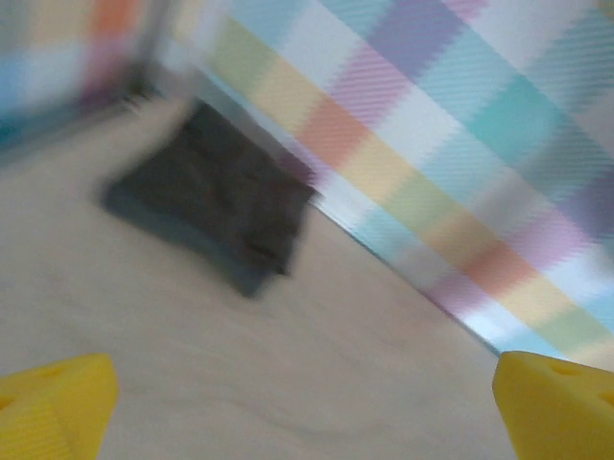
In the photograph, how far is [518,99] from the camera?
47.0 centimetres

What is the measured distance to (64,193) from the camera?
0.407 meters

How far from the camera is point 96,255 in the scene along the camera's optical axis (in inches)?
15.17

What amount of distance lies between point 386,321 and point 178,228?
13.14 inches

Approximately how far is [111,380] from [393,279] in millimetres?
589

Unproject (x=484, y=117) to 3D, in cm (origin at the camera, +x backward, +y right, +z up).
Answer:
(-49.3, 24.2, 15.0)

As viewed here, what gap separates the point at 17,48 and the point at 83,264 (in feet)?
0.770

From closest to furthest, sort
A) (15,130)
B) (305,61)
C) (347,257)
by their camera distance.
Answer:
1. (15,130)
2. (305,61)
3. (347,257)

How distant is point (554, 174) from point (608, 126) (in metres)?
0.080

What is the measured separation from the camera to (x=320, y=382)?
0.443 metres

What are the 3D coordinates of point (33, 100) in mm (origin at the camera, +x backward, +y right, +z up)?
(-452, -325, 159)

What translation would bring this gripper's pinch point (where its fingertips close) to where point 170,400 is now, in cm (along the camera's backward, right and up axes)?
(-25.1, -12.1, -12.0)

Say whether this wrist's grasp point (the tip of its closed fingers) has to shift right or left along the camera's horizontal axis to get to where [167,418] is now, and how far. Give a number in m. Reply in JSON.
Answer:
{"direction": "left", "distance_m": 0.121}

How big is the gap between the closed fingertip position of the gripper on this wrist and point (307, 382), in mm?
368

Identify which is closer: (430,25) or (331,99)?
(430,25)

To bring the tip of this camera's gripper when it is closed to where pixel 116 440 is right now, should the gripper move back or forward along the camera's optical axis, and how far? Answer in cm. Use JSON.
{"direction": "forward", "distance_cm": 21.2}

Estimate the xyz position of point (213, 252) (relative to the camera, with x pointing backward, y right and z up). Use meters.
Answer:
(-0.447, -0.104, -0.025)

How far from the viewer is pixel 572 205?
52.1 cm

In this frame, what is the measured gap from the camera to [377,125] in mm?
543

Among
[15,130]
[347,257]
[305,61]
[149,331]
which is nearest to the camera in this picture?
[149,331]

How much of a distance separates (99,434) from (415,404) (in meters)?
0.499

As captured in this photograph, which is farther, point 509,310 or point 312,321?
point 509,310

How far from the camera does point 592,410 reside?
0.210 ft

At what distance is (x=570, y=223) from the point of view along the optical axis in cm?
53.6

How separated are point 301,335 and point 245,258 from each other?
0.402ft

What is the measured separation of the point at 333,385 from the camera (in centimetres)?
45.1
